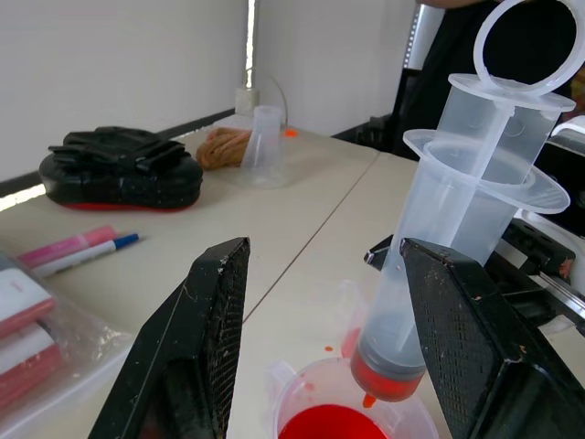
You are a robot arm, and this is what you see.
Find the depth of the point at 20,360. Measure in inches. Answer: Around 10.6 in
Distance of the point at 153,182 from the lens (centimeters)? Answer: Around 49.1 cm
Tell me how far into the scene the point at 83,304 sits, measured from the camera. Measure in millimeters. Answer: Around 364 mm
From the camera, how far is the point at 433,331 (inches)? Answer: Around 3.2 in
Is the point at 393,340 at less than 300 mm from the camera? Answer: Yes
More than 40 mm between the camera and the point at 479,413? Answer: Yes
